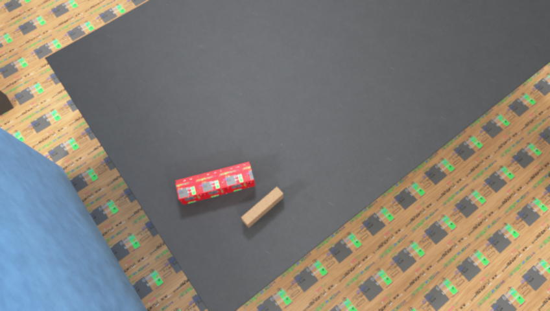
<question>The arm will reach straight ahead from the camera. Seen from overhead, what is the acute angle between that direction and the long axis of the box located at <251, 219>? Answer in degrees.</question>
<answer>49</answer>
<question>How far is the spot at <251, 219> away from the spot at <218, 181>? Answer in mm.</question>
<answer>143</answer>
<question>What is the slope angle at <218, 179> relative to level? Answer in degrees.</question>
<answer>0</answer>
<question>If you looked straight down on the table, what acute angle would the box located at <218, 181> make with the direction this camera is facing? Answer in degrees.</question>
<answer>75</answer>
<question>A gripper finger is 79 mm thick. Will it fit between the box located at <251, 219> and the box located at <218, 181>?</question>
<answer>No.</answer>
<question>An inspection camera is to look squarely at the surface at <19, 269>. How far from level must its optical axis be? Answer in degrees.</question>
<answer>0</answer>
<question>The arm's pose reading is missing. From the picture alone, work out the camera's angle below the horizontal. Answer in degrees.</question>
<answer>69</answer>
